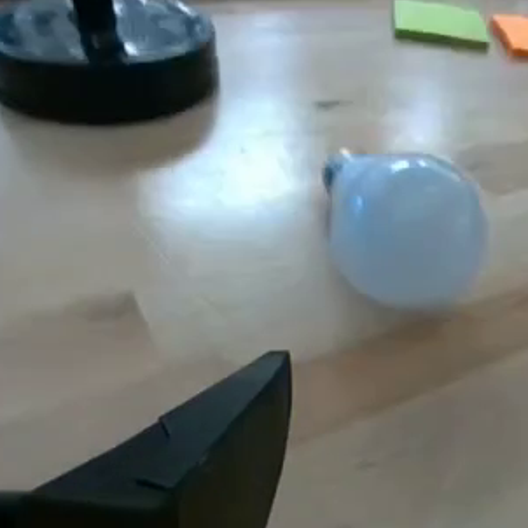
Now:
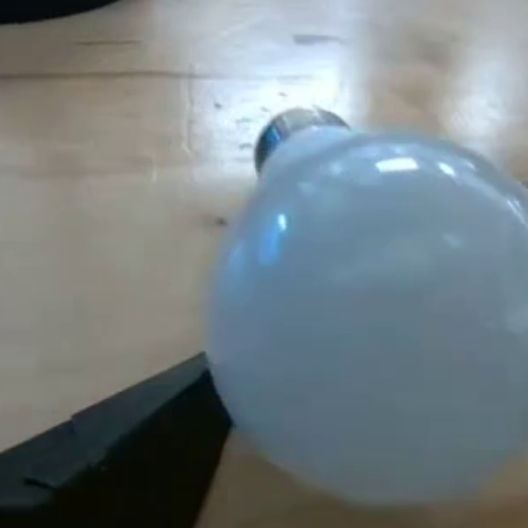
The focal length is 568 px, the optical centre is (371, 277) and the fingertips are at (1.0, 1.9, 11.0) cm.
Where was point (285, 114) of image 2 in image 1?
[332, 154]
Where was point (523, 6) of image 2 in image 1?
[449, 61]
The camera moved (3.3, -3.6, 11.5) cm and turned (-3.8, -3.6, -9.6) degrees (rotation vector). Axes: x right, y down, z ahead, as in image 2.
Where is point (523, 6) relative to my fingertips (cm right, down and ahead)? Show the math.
In image 1: (449, 61)
Lens distortion: small
Corrected for the turn = (449, 61) rotated by (3.8, 3.6, 9.6) degrees = (528, 34)
Disparity in y = 34 - 6 = 28 px
Pixels from centre = 34 - 277 = -243 px
Depth = (focal length × move down - pixels from centre × move ahead) / disparity = (568 × (-3.6) - (-243) × 11.5) / 28 = (-2044.8 - (-2794.5)) / 28 = 749.7 / 28 = 26.8 cm
Right of the camera ≈ 7.3 cm
Down from the camera ≈ -12.9 cm
Offset = (right, down, depth) - fingertips = (7.3, -12.9, 26.8) - (1.0, 1.9, 11.0) = (6.3, -14.8, 15.8) cm
Is that point where the fingertips would close? no
